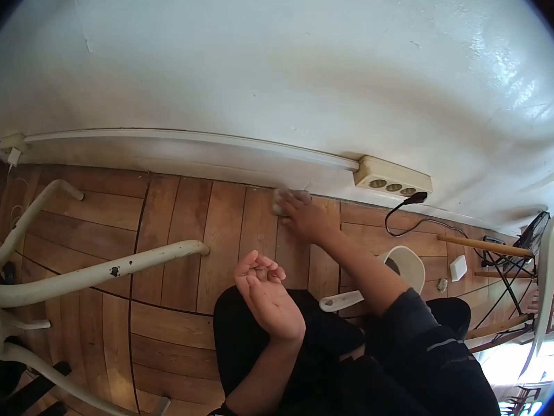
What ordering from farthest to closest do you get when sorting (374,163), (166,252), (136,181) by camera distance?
1. (136,181)
2. (374,163)
3. (166,252)

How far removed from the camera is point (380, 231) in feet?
1.82

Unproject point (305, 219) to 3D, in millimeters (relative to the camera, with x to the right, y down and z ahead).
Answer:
(59, 23, 443)

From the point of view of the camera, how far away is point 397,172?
1.193ft

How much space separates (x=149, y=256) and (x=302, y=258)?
0.33 meters

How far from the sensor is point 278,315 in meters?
0.21

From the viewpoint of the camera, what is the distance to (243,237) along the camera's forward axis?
1.555 feet

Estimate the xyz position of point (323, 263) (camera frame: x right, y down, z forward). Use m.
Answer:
(0.113, 0.133, 0.498)

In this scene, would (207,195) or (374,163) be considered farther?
(207,195)

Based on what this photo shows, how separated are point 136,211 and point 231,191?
0.796ft

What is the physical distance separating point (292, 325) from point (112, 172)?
540mm

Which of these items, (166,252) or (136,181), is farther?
(136,181)

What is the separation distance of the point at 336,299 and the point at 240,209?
29.2 cm

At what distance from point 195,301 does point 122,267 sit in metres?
0.24

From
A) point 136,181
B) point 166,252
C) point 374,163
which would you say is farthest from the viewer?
point 136,181

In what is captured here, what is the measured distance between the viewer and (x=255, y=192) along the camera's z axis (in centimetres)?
51.5

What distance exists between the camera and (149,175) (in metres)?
0.46

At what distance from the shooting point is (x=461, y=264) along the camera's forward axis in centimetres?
54.3

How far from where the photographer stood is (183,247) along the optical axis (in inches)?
11.83

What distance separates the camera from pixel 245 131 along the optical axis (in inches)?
13.16

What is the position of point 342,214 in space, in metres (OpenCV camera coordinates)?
(0.173, 0.018, 0.544)

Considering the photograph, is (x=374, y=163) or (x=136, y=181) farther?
(x=136, y=181)

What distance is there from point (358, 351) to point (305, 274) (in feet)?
0.74
